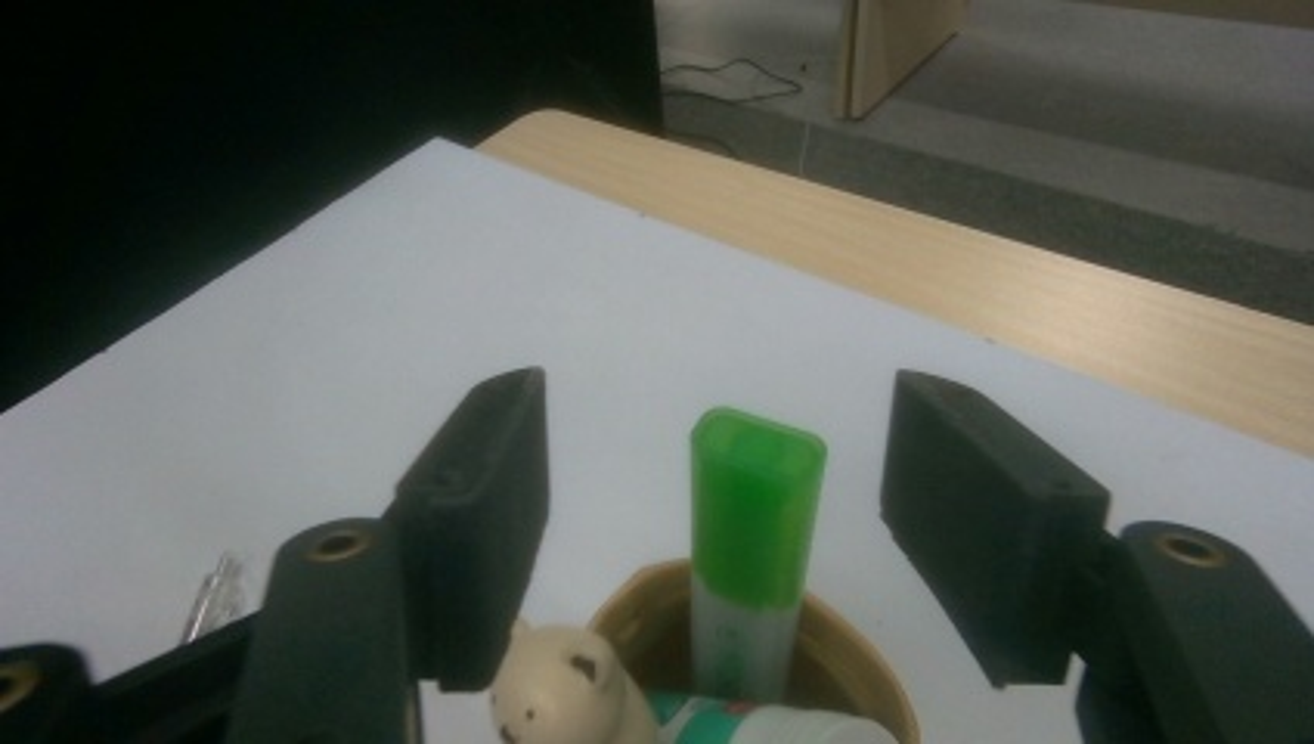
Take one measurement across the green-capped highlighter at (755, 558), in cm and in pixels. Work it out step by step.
Actual size ~ 2.1 cm
Endpoints: (695, 548), (802, 566)
Size in the image = sqrt((802 - 695)**2 + (566 - 548)**2) = 109 px
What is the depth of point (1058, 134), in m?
1.51
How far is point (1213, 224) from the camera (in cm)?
126.2
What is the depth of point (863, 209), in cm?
40.2
